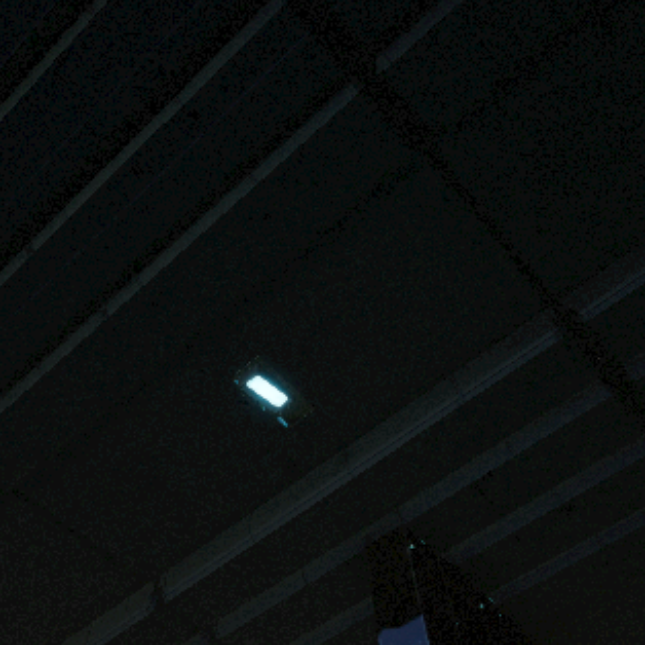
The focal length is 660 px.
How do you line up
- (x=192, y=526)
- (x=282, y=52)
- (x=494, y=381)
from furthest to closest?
(x=192, y=526) > (x=494, y=381) > (x=282, y=52)

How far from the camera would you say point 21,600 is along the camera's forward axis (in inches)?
333

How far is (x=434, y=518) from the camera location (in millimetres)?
7836

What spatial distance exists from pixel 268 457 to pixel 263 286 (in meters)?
2.16

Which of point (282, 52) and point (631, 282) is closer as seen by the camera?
point (282, 52)

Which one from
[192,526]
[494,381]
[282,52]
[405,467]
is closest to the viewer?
[282,52]

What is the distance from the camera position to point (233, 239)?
598 centimetres

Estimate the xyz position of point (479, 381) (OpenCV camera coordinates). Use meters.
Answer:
(1.60, 0.58, 7.01)

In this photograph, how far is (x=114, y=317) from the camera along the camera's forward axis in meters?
6.29

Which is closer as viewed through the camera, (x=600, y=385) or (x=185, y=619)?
(x=600, y=385)

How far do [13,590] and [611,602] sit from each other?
25.4 ft

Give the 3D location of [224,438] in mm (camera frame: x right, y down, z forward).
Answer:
(-1120, 1278, 7364)

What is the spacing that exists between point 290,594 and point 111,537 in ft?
7.62

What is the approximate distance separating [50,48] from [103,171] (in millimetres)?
1091

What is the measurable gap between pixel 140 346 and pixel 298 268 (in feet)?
5.79

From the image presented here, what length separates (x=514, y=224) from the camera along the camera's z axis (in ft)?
20.7

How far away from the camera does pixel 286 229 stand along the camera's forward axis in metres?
5.96

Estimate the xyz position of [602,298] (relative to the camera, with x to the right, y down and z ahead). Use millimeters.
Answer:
(2693, -253, 6609)

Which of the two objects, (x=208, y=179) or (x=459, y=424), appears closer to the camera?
(x=208, y=179)

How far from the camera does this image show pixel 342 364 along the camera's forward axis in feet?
22.9

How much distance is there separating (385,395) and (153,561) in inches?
146

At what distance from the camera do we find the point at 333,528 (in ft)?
25.7

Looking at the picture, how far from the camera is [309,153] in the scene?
563 cm
